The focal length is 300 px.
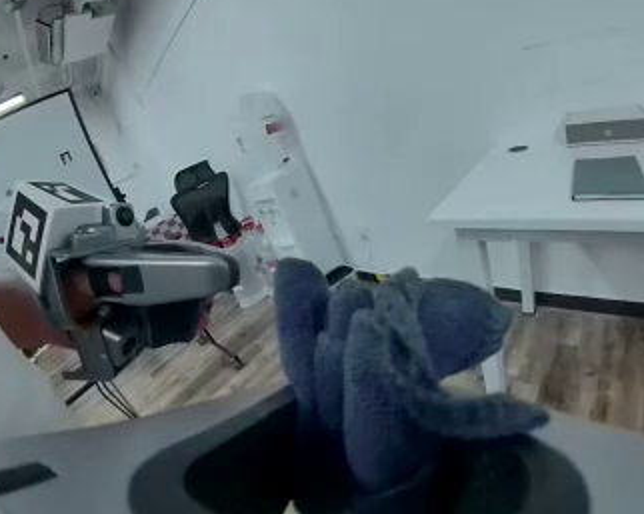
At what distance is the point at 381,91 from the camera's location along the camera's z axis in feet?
3.701

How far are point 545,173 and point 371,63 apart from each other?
33.09 inches

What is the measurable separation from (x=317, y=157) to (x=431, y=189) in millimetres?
674

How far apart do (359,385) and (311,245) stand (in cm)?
167.8

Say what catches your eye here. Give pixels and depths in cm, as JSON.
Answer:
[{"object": "dark blue cloth", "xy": [379, 349], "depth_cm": 8.6}]

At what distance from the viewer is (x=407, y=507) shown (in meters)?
0.082

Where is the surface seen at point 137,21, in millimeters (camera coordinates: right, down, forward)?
(-1800, -2155, 2188)

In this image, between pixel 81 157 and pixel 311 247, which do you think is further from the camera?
pixel 311 247

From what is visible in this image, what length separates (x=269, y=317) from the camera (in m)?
1.999

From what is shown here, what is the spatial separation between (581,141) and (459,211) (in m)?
0.466

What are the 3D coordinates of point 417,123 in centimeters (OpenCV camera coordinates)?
(37.2, -53.6, 110.0)

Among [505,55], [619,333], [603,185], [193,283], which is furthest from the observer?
[619,333]

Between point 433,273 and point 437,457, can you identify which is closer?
point 437,457

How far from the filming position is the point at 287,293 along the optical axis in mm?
113

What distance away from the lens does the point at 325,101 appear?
1.356 m

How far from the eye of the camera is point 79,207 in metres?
0.202

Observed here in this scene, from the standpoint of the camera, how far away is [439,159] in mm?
1122

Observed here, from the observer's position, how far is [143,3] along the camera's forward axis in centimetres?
196.1
